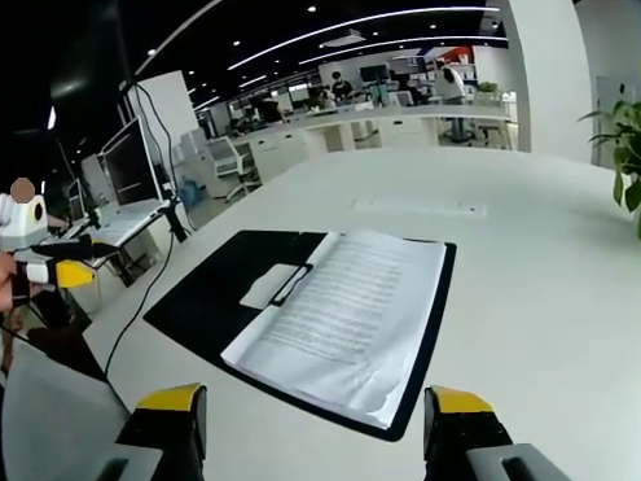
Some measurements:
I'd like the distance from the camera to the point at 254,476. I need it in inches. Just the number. 6.7
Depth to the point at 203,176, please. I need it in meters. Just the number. 3.647
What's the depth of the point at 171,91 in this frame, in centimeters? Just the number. 371.9
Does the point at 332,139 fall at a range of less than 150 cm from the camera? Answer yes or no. No.
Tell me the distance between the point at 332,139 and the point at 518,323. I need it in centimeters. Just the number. 320.1
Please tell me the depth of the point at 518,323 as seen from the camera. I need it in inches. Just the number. 9.7
